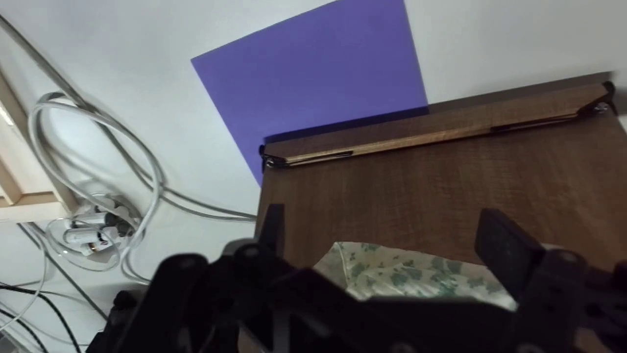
### Has the point at (468, 200) got more than 76 centimeters of space between it and the camera?
Options: Yes | No
No

### Is the cloth located at (416, 274) further away from the camera than the point at (98, 154)?
Options: Yes | No
No

### Depth of the point at (32, 305) from the viewer?
Options: 47 centimeters | 83 centimeters | 255 centimeters | 145 centimeters
83 centimeters

### Tell me the distance from the camera to the point at (566, 47).
Options: 38 centimeters | 58 centimeters | 89 centimeters
38 centimeters

### I need to know which is nearer the camera, the point at (233, 155) or the point at (85, 273).
Options: the point at (85, 273) | the point at (233, 155)
the point at (233, 155)

### How far off is the cloth located at (416, 274) from the point at (566, 47)?
Options: 29 centimeters | 14 centimeters
29 centimeters

### Could you check if the point at (164, 278) is closer to the camera than 4 centimeters?
Options: Yes | No
No

